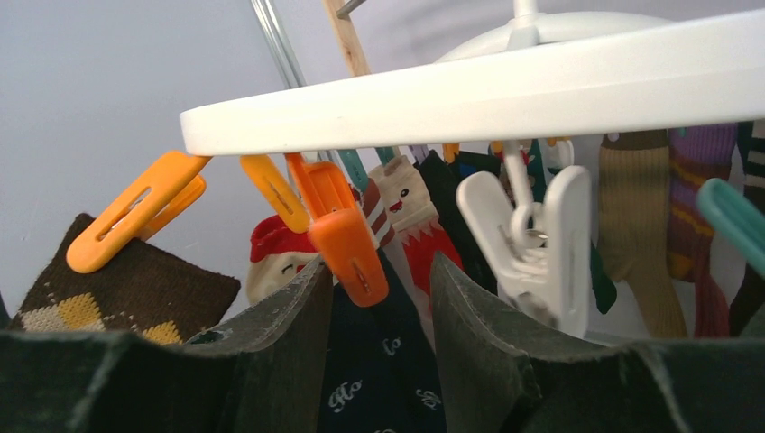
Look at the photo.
Aligning the TCP with the orange clothespin at (338, 232) requires a shift to the left.
The horizontal offset in the image from the tool tip to the orange clip at (168, 187) is 8.6 centimetres to the left.
The approach depth from the fingertips to the orange clip at (168, 187) is about 2.7 centimetres.
